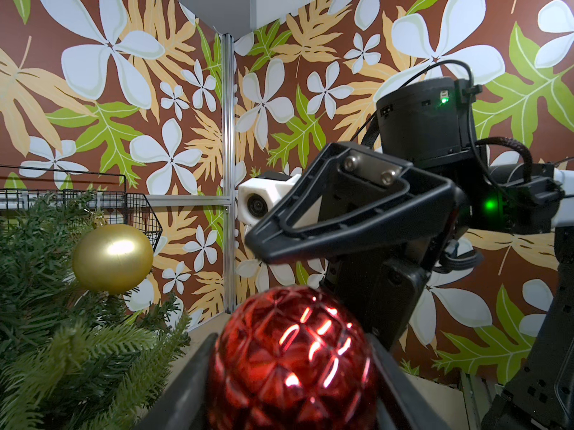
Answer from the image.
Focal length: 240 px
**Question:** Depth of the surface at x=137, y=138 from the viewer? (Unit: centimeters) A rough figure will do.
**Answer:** 63 cm.

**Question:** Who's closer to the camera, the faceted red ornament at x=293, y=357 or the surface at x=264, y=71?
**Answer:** The faceted red ornament at x=293, y=357.

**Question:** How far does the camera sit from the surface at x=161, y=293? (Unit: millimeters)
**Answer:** 712 mm.

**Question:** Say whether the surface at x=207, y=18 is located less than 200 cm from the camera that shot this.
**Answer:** Yes.

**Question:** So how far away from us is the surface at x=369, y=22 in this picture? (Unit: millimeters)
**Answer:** 622 mm.

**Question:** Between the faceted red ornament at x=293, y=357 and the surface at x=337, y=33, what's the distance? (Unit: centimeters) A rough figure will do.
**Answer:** 81 cm.

